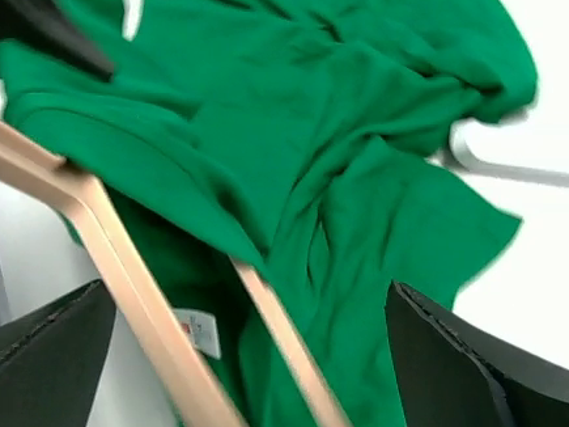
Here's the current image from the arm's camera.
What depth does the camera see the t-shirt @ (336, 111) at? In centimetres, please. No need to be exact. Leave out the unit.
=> 41
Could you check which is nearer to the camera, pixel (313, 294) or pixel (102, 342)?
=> pixel (102, 342)
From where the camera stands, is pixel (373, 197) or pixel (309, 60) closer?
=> pixel (373, 197)
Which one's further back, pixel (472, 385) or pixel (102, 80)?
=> pixel (102, 80)
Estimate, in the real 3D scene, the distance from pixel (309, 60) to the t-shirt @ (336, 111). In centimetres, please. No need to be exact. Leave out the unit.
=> 7
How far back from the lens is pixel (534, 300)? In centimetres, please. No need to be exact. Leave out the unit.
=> 36
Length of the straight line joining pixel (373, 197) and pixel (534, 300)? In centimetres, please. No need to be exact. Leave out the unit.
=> 13
